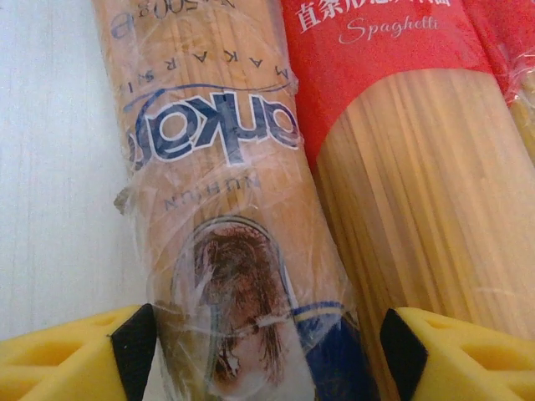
Q: How close are the fingertips to the dark blue spaghetti pack at pixel [217, 192], distance-wise?
A: 35 millimetres
